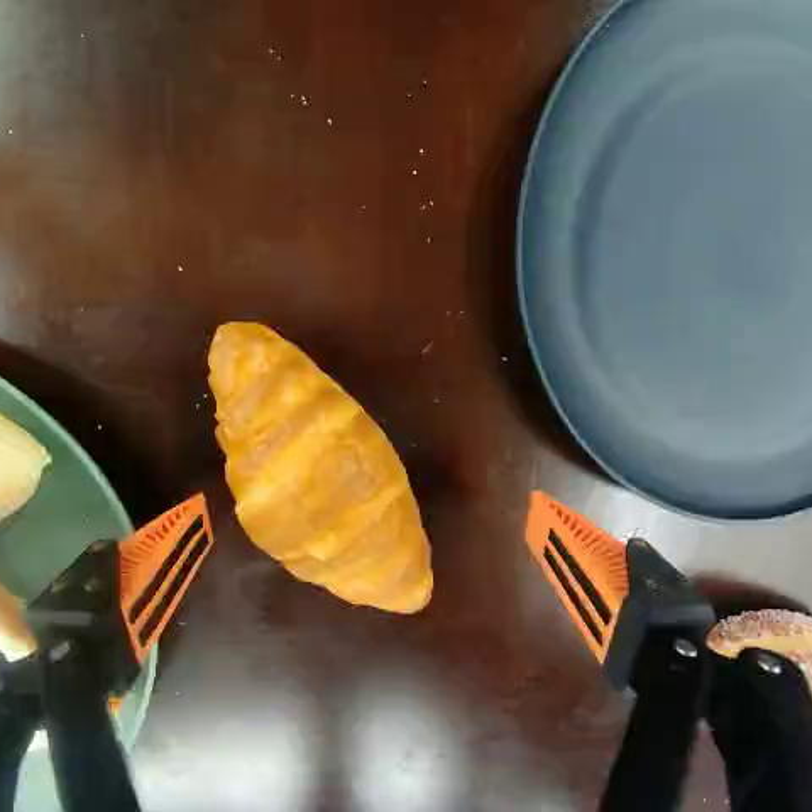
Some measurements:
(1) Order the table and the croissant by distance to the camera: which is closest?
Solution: The croissant
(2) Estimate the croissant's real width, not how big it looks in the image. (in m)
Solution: 0.064m
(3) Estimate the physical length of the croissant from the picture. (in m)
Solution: 0.120m
